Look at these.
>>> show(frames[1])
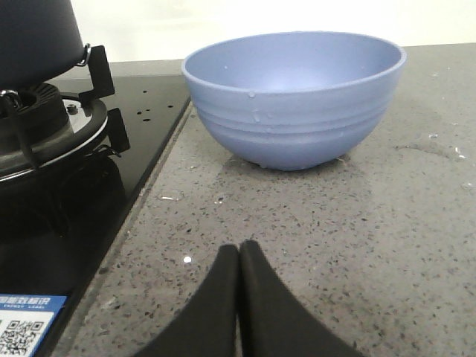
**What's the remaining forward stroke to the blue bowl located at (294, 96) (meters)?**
0.090 meters

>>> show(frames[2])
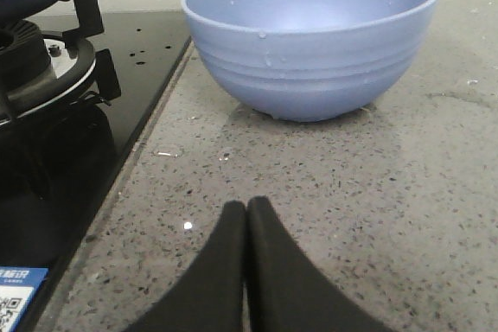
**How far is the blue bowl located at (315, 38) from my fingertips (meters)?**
0.103 meters

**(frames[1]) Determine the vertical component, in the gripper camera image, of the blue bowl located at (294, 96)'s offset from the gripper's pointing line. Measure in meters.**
0.041 meters up

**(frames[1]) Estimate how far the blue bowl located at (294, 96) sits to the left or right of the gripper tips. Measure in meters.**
0.029 meters to the right

